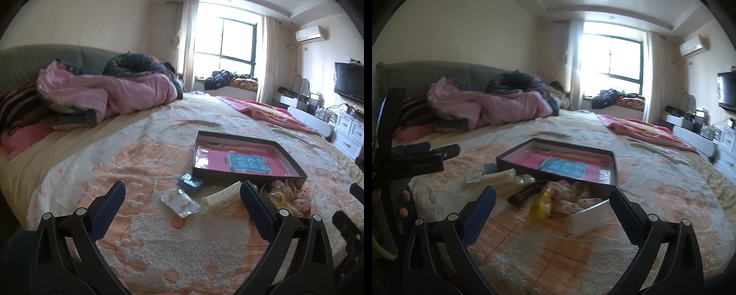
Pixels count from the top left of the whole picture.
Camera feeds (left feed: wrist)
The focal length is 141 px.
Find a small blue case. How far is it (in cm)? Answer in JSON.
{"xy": [190, 183], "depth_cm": 24.7}
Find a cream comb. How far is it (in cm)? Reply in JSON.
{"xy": [221, 197], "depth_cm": 19.9}
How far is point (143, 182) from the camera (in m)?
0.266
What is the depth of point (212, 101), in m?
1.344
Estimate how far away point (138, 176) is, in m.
0.280
